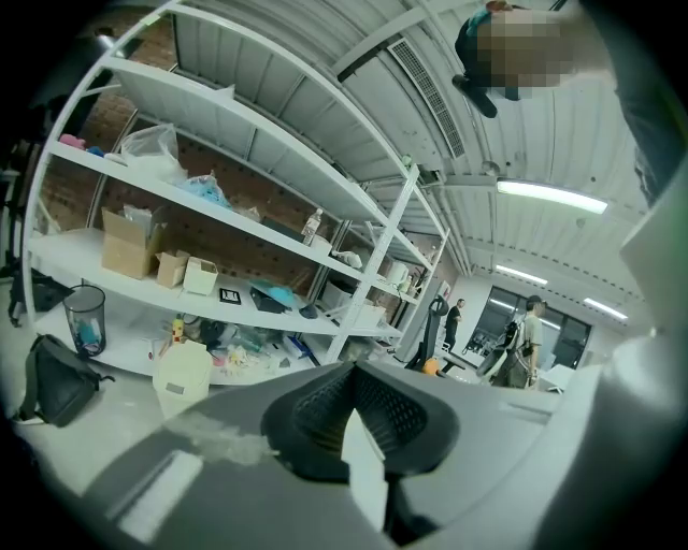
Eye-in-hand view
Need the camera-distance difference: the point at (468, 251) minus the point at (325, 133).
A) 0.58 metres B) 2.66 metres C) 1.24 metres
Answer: B
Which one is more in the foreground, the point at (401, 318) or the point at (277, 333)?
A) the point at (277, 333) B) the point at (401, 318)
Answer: A
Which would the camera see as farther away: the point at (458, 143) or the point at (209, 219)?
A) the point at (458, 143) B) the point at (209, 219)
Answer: A
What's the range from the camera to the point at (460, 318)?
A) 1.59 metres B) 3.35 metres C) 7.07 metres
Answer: B
